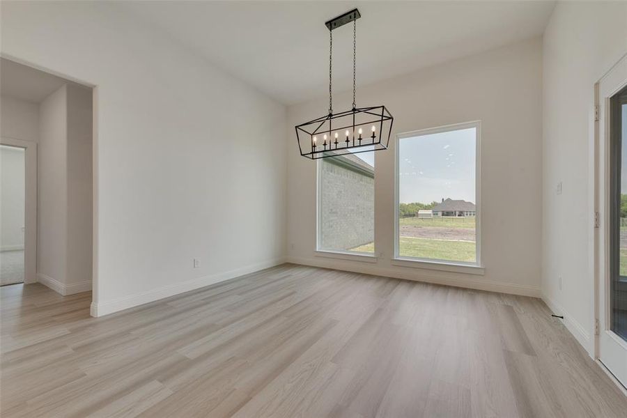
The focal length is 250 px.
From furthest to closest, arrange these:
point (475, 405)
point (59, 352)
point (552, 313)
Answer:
1. point (552, 313)
2. point (59, 352)
3. point (475, 405)

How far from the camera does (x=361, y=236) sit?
462 cm

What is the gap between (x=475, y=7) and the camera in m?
2.71

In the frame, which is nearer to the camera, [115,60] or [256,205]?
[115,60]

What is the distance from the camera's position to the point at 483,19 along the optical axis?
2.89 m

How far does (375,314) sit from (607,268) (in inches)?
73.2

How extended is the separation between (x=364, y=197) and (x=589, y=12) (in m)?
3.19

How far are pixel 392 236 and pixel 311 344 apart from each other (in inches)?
101

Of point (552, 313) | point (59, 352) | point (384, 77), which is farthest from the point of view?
point (384, 77)

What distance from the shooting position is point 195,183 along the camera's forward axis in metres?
3.59

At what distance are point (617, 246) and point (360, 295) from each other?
7.66 feet

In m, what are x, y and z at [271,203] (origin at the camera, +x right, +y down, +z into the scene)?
(-0.84, -0.12, 4.96)

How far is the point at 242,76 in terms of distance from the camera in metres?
4.21

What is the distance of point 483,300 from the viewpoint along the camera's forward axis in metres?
3.10

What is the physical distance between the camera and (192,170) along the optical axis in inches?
140

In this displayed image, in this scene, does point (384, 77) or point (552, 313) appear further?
point (384, 77)

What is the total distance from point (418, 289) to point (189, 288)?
3.21 m

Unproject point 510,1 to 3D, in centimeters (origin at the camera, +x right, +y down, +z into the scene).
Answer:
(208, -219, 264)

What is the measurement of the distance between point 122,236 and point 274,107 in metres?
3.52

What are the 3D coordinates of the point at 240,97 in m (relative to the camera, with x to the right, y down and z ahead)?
(-1.26, -1.92, 4.29)

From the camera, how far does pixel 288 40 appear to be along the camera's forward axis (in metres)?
3.29

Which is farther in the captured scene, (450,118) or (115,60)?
(450,118)

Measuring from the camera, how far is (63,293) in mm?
3375
